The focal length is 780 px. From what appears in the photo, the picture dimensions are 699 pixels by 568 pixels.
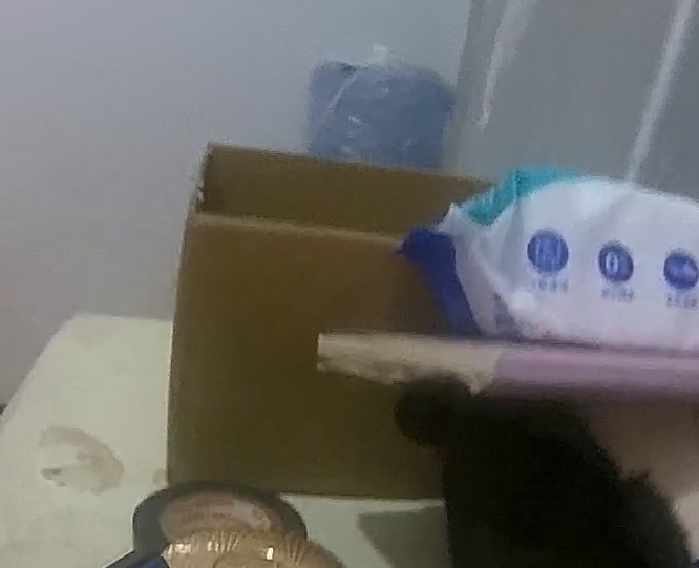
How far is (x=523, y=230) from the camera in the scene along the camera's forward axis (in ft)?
0.770

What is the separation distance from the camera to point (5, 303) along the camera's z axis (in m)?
1.278

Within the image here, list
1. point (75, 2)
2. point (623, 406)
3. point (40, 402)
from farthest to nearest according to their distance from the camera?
point (75, 2) > point (40, 402) > point (623, 406)

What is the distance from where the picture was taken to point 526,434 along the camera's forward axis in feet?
0.710

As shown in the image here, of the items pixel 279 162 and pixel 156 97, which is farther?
pixel 156 97

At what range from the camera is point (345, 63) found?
120.9 cm

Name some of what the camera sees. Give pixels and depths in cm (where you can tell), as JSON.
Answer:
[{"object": "table", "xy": [45, 418], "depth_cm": 35.6}, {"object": "plush", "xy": [591, 554], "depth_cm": 18.8}, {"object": "pink board", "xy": [634, 372], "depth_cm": 17.0}, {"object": "blue bottle", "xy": [378, 113], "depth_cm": 119.4}, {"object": "box", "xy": [276, 355], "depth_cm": 30.8}, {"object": "tin", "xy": [219, 517]}]

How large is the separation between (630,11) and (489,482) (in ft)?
2.092

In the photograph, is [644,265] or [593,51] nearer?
[644,265]

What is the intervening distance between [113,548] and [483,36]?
0.904 metres

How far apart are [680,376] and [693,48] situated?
582 millimetres

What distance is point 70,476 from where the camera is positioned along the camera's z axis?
309 millimetres

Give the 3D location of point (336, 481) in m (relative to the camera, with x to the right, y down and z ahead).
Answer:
(-0.006, 0.083, 0.327)

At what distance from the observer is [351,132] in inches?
47.42

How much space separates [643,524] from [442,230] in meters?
0.119

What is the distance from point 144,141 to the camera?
4.107 ft

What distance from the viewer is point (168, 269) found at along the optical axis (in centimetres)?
132.4

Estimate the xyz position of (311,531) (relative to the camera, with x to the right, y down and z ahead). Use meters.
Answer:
(-0.016, 0.097, 0.298)
